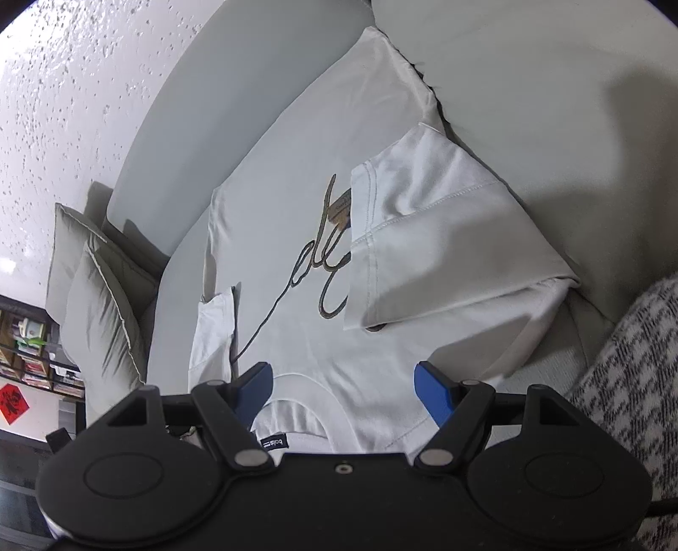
farthest of pixel column 125, row 218 and pixel column 316, row 469	Pixel column 125, row 218
depth at pixel column 428, row 393	0.111 m
greater camera distance (pixel column 377, row 430, pixel column 296, row 229)	Pixel column 296, row 229
distant one of pixel column 176, row 54, pixel column 377, row 355	Pixel column 176, row 54
3D dist pixel column 377, row 355 to pixel column 316, row 469	0.128 m
